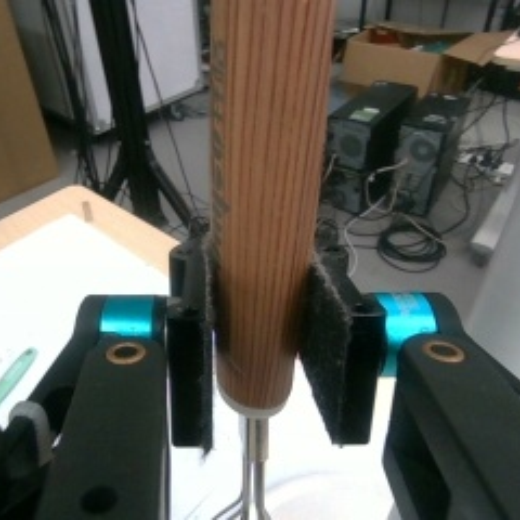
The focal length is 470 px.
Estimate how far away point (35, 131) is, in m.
1.98
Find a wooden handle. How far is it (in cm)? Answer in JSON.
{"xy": [271, 33], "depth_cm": 7.2}
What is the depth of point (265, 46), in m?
0.07
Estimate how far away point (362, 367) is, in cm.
7.8
